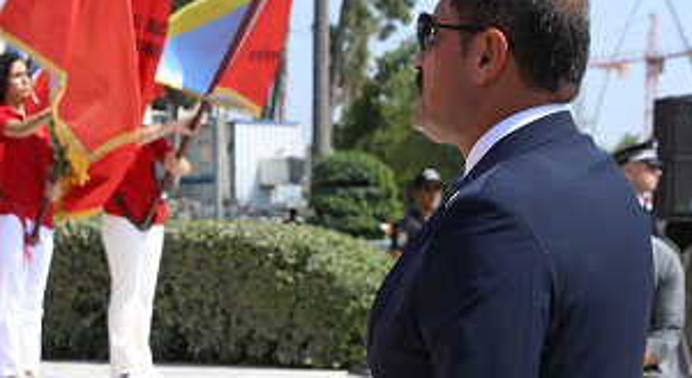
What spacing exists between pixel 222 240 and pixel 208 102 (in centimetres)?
162

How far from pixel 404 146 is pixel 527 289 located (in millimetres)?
54758

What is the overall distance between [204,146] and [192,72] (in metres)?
23.2

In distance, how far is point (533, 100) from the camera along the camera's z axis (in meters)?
2.65

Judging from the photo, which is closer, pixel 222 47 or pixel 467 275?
pixel 467 275

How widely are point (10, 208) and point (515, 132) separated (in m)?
7.67

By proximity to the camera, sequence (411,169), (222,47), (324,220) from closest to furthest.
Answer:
(222,47) → (324,220) → (411,169)

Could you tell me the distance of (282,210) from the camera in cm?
4116

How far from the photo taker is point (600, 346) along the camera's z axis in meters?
2.55

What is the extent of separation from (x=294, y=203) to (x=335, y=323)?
27958 millimetres

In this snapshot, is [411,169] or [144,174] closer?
[144,174]

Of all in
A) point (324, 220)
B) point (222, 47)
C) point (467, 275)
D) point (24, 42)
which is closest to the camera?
point (467, 275)

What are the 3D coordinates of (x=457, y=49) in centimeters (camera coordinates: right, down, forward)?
(17, -21, 266)

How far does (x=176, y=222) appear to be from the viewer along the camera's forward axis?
1349cm

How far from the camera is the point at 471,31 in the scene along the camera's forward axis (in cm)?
264

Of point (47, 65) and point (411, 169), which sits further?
point (411, 169)

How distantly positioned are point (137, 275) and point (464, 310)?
8.52 meters

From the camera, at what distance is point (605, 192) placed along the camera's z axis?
2.62m

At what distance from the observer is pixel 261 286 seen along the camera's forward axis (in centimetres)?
1245

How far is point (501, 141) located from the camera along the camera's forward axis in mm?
2611

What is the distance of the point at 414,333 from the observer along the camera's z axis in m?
2.55

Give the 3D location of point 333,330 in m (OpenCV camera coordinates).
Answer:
(-0.09, 1.01, 12.14)

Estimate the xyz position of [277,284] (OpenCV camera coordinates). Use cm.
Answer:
(-49, 70, 1237)
